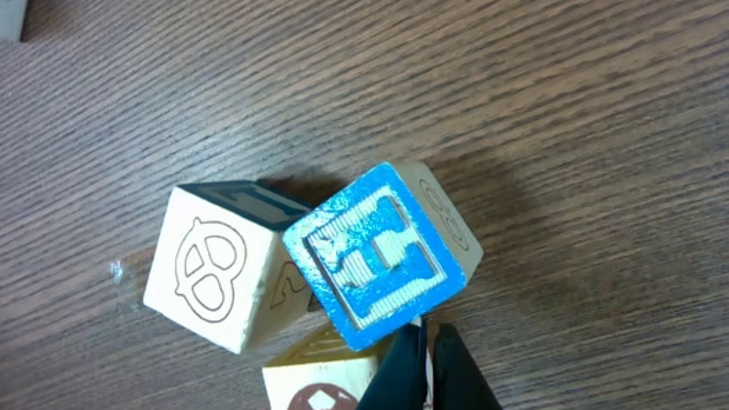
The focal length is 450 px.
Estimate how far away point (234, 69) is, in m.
0.130
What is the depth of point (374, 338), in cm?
9.1
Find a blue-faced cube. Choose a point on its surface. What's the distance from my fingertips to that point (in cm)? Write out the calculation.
Where the fingertips would meet: at (427, 346), depth ≈ 9.5 cm
Blue-faced cube: at (385, 250), depth ≈ 9.0 cm
Ahead = object depth - fingertip depth = 9.0 - 9.5 = -0.5 cm
Right of the fingertips ≈ -0.8 cm
Down from the fingertips ≈ -2.1 cm
Total distance = sqrt(ahead^2 + right^2 + down^2) = sqrt((-0.5)^2 + (-0.8)^2 + (-2.1)^2) = 2.3 cm
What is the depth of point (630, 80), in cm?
10.5
